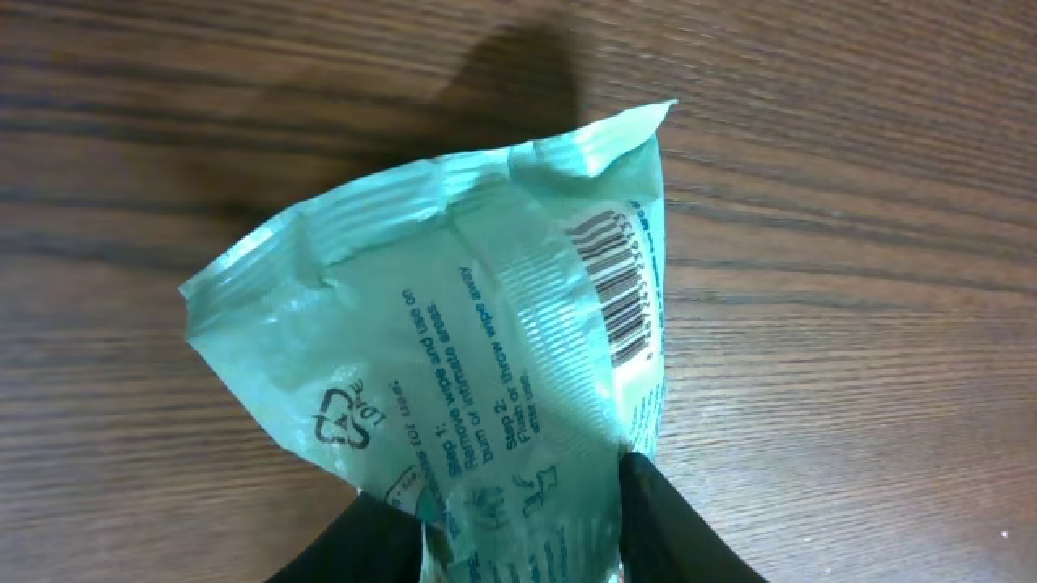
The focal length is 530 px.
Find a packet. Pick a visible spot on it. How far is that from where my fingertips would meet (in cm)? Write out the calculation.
Where the fingertips would meet: pixel (512, 483), depth ≈ 9.5 cm
Packet: pixel (426, 321), depth ≈ 7.2 cm
Ahead = object depth - fingertip depth = 7.2 - 9.5 = -2.3 cm
Right of the fingertips ≈ -1.2 cm
Down from the fingertips ≈ -3.1 cm
Total distance = sqrt(ahead^2 + right^2 + down^2) = sqrt((-2.3)^2 + (-1.2)^2 + (-3.1)^2) = 4.0 cm
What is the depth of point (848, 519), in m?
0.167
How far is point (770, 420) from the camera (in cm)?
14.2
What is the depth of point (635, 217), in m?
0.084
